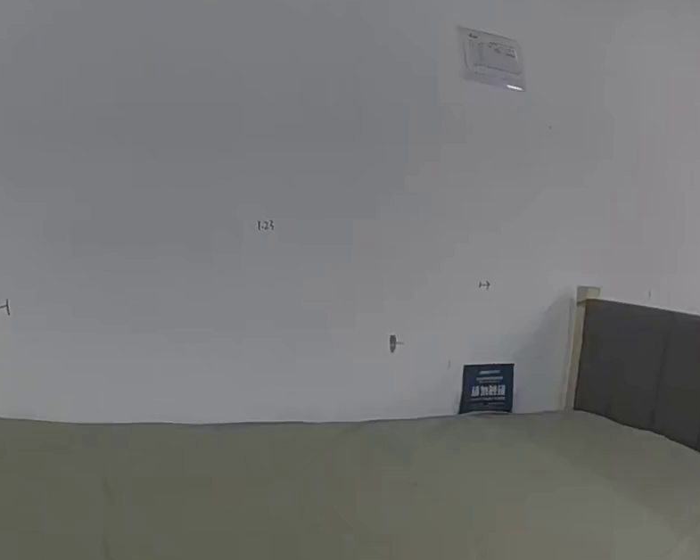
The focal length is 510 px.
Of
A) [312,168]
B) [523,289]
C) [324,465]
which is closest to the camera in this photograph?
[324,465]

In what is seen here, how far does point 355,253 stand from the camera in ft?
4.161

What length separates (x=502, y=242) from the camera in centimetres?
141.4

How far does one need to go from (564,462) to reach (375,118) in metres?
0.901

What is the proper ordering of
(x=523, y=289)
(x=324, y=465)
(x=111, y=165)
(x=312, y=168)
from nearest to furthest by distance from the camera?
(x=324, y=465), (x=111, y=165), (x=312, y=168), (x=523, y=289)

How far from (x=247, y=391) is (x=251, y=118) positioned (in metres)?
0.660

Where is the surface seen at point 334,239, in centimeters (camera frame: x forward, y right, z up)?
(124.9, -3.5, 9.8)

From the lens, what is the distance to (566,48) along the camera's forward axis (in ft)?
4.922

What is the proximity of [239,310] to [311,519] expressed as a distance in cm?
59.7

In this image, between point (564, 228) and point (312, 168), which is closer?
point (312, 168)

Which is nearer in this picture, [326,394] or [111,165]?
[111,165]

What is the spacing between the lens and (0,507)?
1.817 feet

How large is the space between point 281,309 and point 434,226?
0.462 metres

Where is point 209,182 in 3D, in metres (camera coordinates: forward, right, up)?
(1.143, -0.318, 0.233)

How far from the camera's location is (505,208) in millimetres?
1415

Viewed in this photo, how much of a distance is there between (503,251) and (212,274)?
79.9 cm

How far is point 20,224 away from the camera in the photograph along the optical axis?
995 millimetres

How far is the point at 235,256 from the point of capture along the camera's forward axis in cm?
116.9

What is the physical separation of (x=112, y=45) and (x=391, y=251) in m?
0.852

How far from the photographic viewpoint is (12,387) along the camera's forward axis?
39.08 inches

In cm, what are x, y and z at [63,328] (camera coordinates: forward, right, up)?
(103.5, -65.7, -10.7)

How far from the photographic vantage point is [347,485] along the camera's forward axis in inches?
32.61

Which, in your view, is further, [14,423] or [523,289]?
[523,289]
